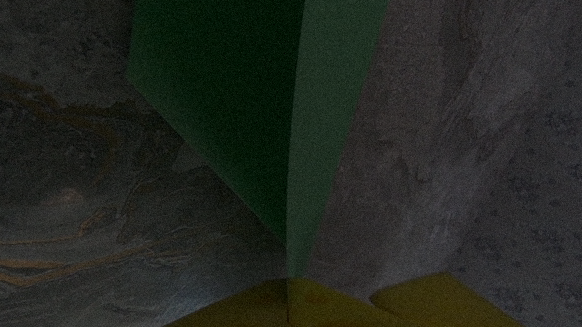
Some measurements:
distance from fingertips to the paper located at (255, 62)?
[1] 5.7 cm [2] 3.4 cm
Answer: 1
